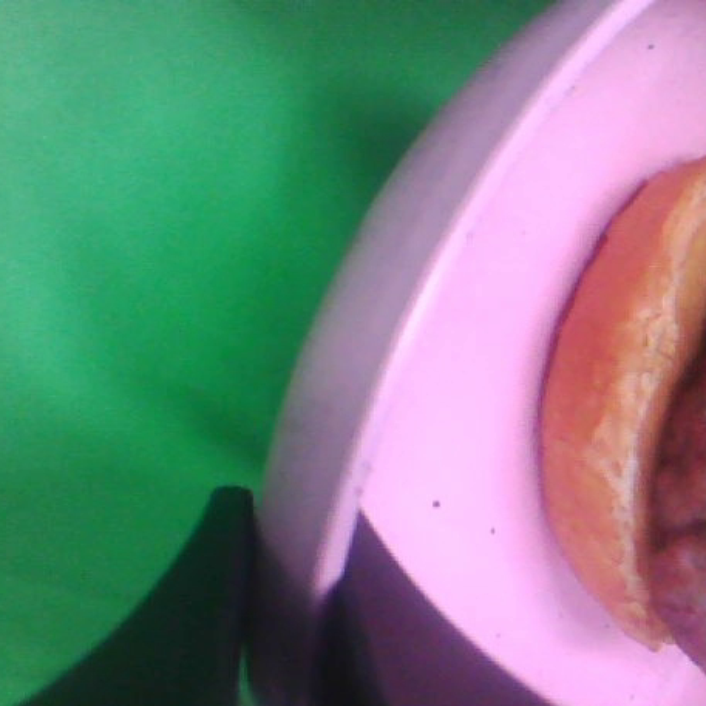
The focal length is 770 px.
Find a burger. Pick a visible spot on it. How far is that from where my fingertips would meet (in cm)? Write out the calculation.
Where the fingertips would meet: pixel (280, 543), depth ≈ 12.0 cm
Burger: pixel (649, 448), depth ≈ 13.9 cm
Ahead = object depth − fingertip depth = 13.9 − 12.0 = 1.9 cm
Right of the fingertips ≈ 6.6 cm
Down from the fingertips ≈ -1.2 cm
Straight-line distance = √(ahead² + right² + down²) = √(1.9² + 6.6² + (-1.2)²) = 7.0 cm
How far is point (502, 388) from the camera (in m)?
0.147
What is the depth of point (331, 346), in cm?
9.9
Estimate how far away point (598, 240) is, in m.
0.150
